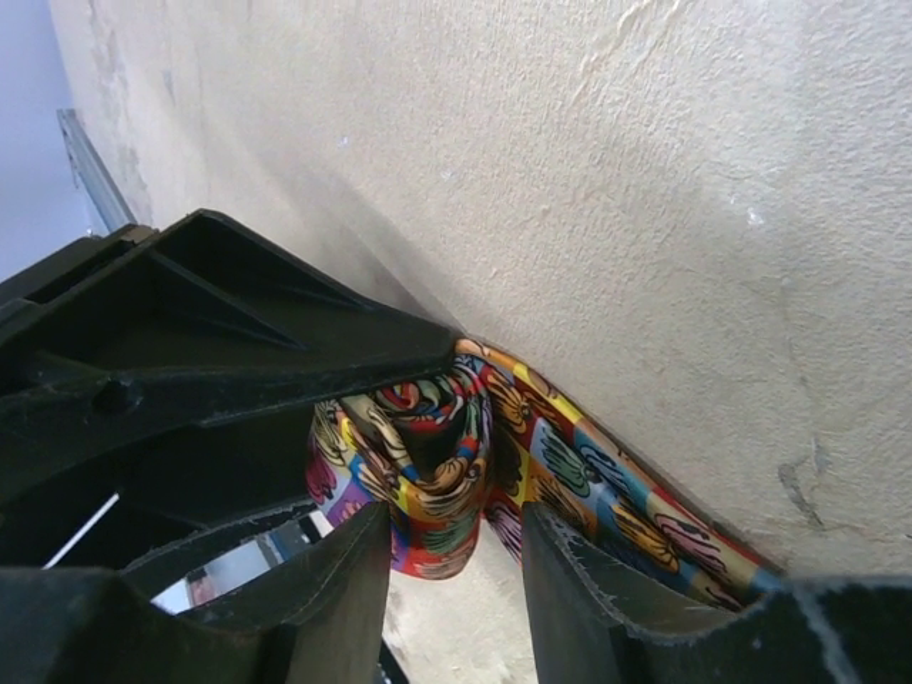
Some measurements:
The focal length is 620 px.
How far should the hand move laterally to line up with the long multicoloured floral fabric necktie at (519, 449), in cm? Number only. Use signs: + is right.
+1.7

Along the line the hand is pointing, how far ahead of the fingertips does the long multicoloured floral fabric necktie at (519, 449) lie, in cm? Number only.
1.3

